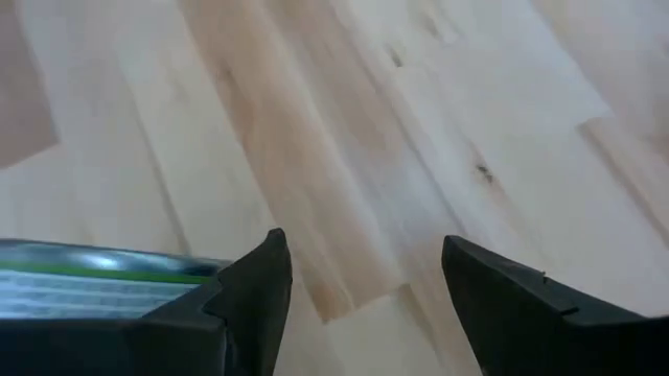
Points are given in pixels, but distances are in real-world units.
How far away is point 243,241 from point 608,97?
0.194 m

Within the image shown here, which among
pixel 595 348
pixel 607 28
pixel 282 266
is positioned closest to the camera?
pixel 595 348

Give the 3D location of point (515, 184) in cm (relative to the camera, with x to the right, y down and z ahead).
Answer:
(8.4, -0.3, 16.1)

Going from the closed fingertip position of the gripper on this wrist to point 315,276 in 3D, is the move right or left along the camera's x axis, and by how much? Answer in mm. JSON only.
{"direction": "left", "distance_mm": 22}

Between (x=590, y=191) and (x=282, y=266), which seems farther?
(x=590, y=191)

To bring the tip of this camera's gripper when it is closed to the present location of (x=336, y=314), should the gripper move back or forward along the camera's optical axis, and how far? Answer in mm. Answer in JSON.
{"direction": "forward", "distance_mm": 44}

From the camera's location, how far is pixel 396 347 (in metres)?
0.149

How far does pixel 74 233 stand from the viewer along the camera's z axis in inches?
6.75

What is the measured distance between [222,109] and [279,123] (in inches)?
1.30

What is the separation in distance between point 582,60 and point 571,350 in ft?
0.565

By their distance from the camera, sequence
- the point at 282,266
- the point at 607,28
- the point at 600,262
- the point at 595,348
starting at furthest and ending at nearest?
the point at 607,28, the point at 600,262, the point at 282,266, the point at 595,348

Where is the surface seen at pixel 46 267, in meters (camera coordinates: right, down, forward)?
(-0.069, 0.018, 0.079)

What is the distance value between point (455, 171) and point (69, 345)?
6.17 inches

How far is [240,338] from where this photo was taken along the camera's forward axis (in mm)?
63

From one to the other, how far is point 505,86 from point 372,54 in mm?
70

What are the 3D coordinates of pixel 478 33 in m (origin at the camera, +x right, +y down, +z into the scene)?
(0.074, -0.084, 0.179)

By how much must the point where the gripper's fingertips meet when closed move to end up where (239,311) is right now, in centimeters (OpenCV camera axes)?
(-2.9, 0.4, -4.7)

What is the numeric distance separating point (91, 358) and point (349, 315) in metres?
0.128

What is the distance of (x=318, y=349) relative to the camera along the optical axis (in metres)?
0.151

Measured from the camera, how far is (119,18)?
0.199 meters

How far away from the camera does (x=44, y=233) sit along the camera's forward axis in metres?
0.173

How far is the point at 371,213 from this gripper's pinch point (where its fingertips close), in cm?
5.4

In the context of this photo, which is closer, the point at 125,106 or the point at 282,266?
the point at 282,266

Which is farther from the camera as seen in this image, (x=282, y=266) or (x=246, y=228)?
(x=246, y=228)

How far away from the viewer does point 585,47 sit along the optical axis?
0.173 metres

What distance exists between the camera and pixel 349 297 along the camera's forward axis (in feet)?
0.508

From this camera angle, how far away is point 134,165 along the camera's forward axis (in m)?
0.177
